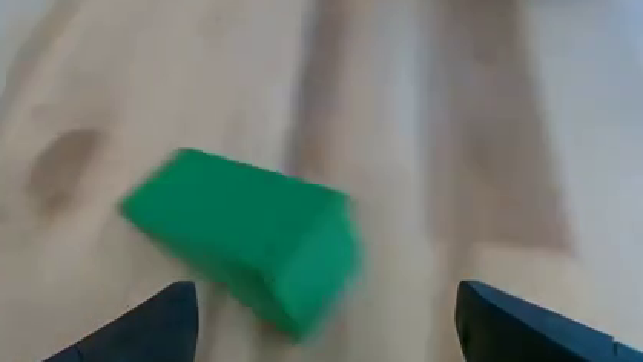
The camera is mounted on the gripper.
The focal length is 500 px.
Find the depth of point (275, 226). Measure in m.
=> Approximately 0.114 meters.
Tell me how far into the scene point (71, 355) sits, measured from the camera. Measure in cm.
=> Approximately 6.8 centimeters.
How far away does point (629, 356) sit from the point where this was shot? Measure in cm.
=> Approximately 7.2 centimeters.
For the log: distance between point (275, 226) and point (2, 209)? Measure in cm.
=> Approximately 8.2 centimeters.
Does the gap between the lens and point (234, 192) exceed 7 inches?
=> No.
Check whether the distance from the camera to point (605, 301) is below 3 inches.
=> No.
